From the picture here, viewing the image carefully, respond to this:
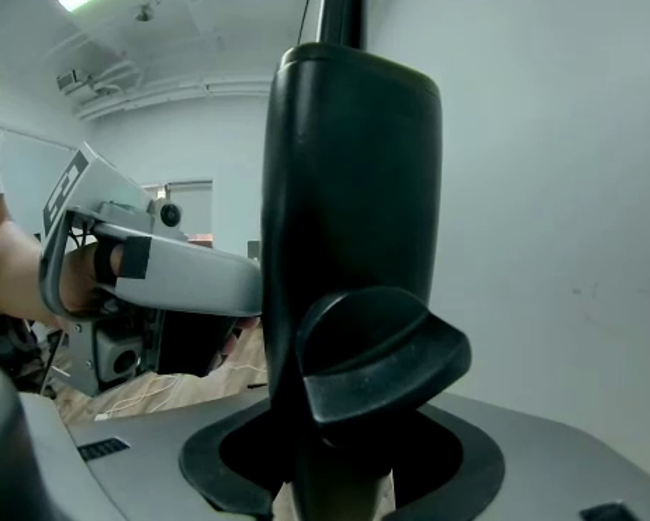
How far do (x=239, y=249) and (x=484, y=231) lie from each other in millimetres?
2465

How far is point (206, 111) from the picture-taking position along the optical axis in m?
2.244

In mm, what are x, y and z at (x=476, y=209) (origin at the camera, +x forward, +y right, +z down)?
(359, 298, -109)

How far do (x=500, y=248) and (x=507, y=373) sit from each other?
0.797ft

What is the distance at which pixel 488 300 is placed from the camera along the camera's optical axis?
33.5 cm

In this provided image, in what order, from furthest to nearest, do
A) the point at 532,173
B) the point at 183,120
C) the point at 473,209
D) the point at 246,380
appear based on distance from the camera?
the point at 183,120 > the point at 246,380 > the point at 473,209 > the point at 532,173

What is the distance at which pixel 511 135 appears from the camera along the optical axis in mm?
284

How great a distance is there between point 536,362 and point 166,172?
3407 millimetres

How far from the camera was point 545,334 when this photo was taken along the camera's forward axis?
0.772 feet

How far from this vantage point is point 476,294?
1.170ft

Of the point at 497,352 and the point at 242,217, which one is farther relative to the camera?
the point at 242,217

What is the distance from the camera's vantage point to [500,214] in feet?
1.048

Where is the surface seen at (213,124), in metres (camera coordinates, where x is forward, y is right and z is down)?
(2.272, -1.383, -1.653)

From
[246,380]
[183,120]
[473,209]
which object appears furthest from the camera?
[183,120]

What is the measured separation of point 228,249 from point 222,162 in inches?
40.53

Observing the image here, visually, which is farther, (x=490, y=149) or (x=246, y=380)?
(x=246, y=380)

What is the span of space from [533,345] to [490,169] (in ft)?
1.127

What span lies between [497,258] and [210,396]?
5.773ft

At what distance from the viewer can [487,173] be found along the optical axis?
336 mm

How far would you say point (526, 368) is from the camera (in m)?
0.253

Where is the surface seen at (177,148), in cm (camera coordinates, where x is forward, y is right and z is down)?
(229.5, -185.3, -140.5)

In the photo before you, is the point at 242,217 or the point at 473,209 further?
the point at 242,217

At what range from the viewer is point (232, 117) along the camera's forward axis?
2274mm
